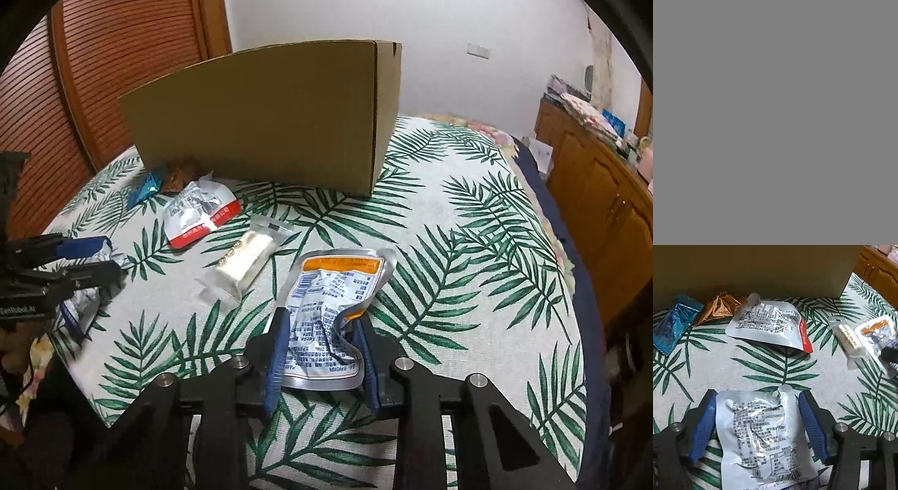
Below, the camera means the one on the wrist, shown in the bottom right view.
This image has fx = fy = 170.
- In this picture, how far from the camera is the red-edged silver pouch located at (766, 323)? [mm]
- approximately 165 mm
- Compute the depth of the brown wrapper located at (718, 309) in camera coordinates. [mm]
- approximately 176 mm
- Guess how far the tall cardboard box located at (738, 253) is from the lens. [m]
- approximately 0.155 m
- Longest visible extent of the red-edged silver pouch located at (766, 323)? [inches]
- approximately 3.2 in
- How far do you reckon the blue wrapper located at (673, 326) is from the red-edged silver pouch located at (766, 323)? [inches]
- approximately 3.6 in
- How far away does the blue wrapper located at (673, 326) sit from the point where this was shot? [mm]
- approximately 152 mm
